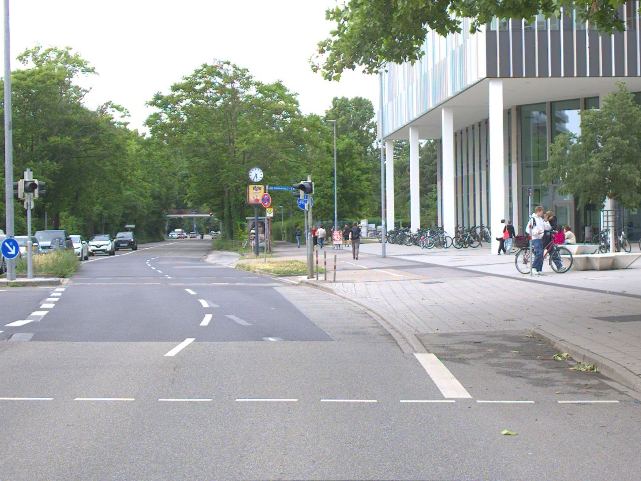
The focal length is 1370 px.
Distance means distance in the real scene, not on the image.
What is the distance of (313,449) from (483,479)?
1565 millimetres

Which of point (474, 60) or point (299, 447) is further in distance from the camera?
point (474, 60)

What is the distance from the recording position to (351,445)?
9.69 meters

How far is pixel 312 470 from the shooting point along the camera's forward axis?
8.53 m

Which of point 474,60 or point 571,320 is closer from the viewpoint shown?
point 571,320

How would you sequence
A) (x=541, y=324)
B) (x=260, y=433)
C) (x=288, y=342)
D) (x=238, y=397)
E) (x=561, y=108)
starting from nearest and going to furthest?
(x=260, y=433) < (x=238, y=397) < (x=288, y=342) < (x=541, y=324) < (x=561, y=108)

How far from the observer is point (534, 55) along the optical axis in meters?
63.1

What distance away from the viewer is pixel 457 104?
255 feet

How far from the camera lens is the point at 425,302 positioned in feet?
92.5

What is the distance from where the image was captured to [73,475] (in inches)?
329

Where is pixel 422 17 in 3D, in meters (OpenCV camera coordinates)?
(1.37, -2.96, 18.38)

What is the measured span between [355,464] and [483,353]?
26.9ft

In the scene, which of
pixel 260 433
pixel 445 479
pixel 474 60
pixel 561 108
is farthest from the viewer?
pixel 561 108

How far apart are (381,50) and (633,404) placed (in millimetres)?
8275

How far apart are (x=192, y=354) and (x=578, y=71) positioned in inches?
1954

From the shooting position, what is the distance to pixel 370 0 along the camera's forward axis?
1868 centimetres

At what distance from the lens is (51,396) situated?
40.6 feet

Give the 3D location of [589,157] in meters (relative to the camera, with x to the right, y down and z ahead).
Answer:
(9.35, -2.86, 47.66)

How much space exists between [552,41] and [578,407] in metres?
53.3

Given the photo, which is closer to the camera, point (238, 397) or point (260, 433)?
point (260, 433)

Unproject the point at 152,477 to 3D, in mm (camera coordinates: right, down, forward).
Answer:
(-1016, 1417, 8297)

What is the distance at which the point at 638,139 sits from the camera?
48117 mm

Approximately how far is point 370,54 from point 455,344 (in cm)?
427
